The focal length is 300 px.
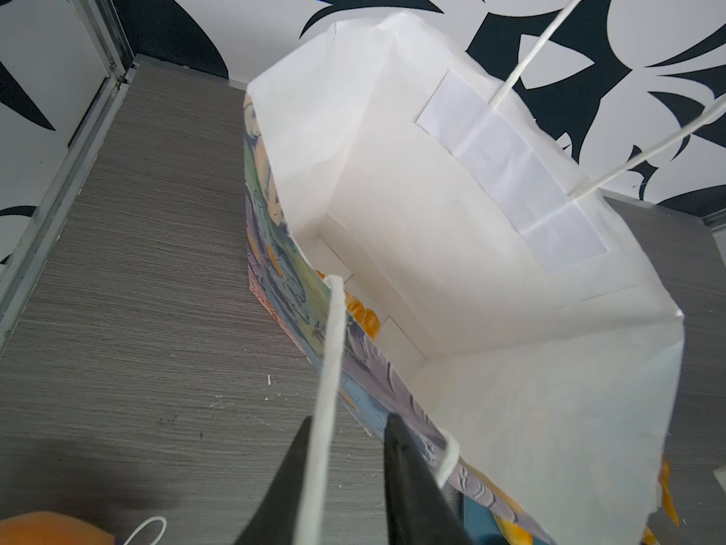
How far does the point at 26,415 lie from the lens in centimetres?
26.8

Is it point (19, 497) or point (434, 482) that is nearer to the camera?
point (434, 482)

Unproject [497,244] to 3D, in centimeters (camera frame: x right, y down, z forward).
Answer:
(9.6, -2.0, 22.4)

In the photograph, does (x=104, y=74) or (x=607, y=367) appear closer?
(x=607, y=367)

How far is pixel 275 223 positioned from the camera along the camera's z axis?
0.12m

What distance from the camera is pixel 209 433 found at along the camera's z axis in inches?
12.00

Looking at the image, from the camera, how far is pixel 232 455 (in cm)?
30.5

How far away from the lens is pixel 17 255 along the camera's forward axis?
341mm

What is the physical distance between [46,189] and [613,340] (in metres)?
0.60

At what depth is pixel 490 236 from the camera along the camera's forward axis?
0.738 ft

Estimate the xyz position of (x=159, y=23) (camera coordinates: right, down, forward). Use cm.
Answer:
(-28.8, -32.8, 40.2)

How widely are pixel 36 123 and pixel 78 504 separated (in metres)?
0.40

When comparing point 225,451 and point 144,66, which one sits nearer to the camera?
point 225,451

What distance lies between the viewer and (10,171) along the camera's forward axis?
0.32m

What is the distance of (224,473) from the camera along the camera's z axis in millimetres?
299

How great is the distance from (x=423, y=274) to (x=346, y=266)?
0.12 meters

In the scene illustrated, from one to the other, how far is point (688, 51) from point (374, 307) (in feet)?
1.69
